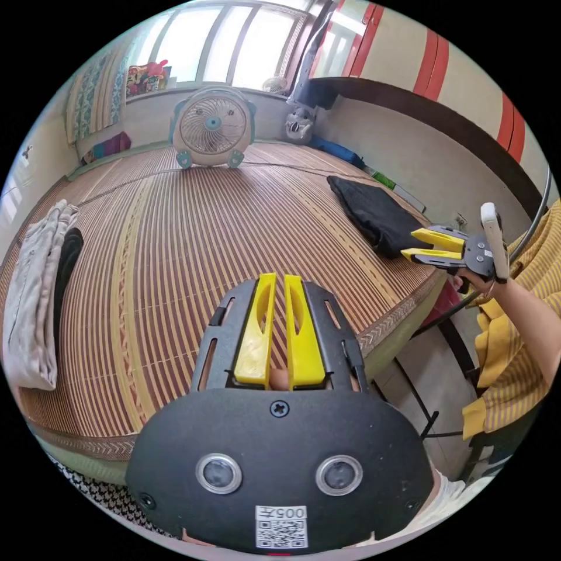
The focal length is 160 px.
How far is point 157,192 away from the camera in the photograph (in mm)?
356

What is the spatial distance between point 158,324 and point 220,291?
104 millimetres

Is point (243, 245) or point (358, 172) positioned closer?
point (243, 245)

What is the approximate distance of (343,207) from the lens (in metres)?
0.495

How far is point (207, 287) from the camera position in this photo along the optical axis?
235 millimetres

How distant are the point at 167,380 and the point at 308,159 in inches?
49.62

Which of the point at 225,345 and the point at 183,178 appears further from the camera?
the point at 183,178

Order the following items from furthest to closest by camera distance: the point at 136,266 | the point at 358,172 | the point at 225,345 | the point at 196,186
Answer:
the point at 358,172, the point at 196,186, the point at 136,266, the point at 225,345

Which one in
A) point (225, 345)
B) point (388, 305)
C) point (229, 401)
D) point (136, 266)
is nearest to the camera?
point (229, 401)

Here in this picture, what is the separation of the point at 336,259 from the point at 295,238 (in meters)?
0.099

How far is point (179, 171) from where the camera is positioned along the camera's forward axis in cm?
46.9

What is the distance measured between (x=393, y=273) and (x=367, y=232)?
131 millimetres

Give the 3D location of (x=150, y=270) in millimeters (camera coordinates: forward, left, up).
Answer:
(224, 226, 22)

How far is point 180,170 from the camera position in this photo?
0.474 m

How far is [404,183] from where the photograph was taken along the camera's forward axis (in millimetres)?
1048

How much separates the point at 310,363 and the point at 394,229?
0.533 metres

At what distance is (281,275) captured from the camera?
27.9 cm

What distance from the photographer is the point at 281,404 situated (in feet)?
0.159

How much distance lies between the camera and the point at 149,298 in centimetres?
19.9

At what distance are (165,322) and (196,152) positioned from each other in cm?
62.2

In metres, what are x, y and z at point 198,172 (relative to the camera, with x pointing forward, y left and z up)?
(0.481, 0.315, 0.409)

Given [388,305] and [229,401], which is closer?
[229,401]

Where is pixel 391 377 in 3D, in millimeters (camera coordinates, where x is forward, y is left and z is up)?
(807, -677, -593)
